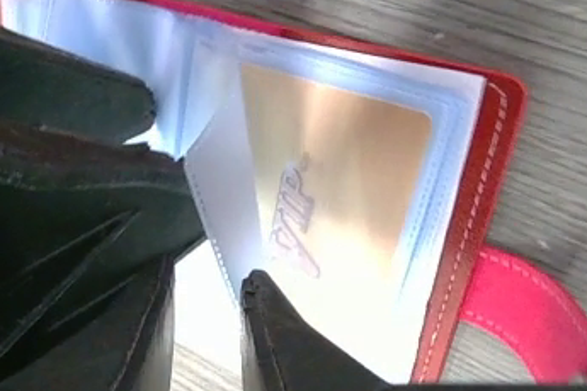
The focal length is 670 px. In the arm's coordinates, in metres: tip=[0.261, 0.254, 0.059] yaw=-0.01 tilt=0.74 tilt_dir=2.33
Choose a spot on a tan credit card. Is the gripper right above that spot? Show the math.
Tan credit card: pixel (337, 155)
Spot straight below the gripper: (284, 221)
Gap right in the picture ≈ 0.014 m
Gap up in the picture ≈ 0.021 m
Picture right, in the arm's axes = (cos(yaw), sin(yaw)) = (cos(-0.01), sin(-0.01)) = (1.000, -0.010)
Picture up, in the arm's axes = (-sin(yaw), cos(yaw)) = (0.010, 1.000)
Move = gap right × picture right + gap up × picture up = 0.014 × (1.000, -0.010) + 0.021 × (0.010, 1.000) = (0.014, 0.021) m
Goal = tip + move = (0.261, 0.254) + (0.014, 0.021) = (0.275, 0.275) m
Length of the move = √(0.014² + 0.021²) = 0.025 m
Lined up (within 0.02 m)? 0.025 ≥ 0.02, so no
